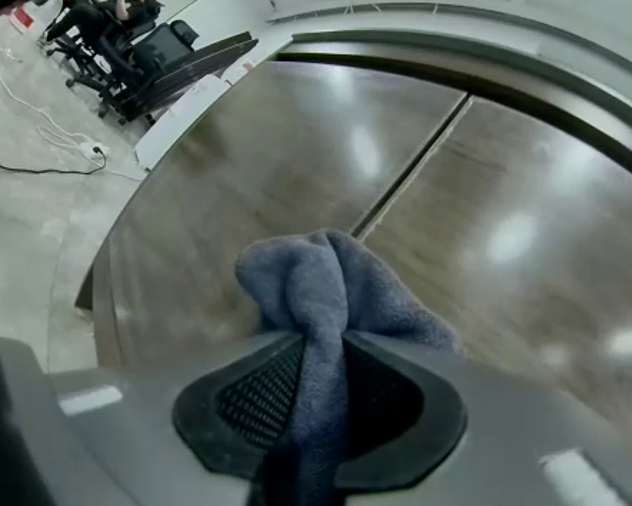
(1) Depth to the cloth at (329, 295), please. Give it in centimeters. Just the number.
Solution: 10.9
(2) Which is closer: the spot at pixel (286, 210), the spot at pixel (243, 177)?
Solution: spot at pixel (286, 210)
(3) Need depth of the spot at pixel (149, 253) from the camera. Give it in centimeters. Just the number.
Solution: 23.4
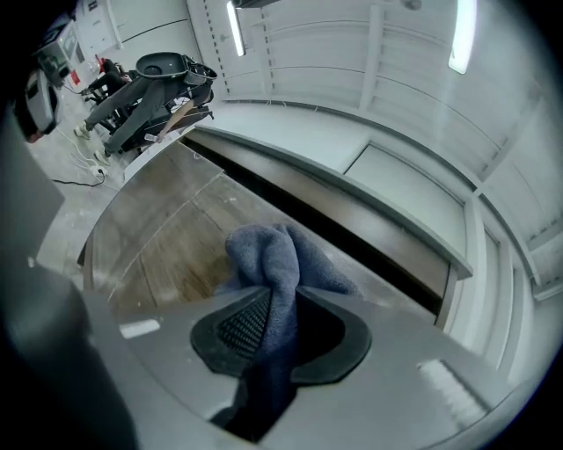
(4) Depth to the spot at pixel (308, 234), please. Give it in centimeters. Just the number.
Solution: 14.4
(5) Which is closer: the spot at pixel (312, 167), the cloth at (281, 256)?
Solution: cloth at (281, 256)
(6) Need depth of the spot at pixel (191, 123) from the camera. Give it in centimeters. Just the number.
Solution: 174.5
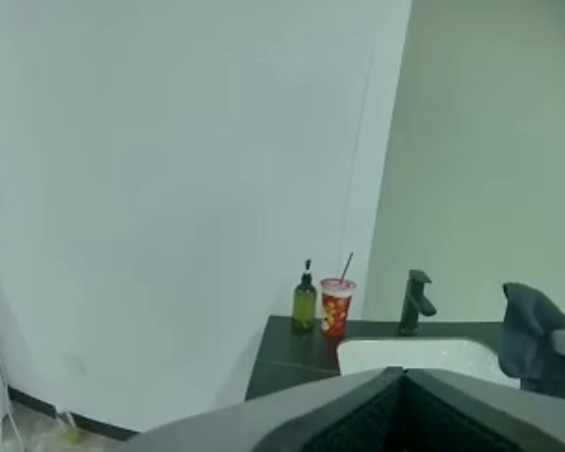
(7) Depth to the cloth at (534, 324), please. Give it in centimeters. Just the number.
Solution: 18.4
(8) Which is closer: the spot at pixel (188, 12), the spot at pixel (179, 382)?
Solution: spot at pixel (188, 12)
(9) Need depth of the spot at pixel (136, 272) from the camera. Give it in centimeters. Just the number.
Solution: 91.0
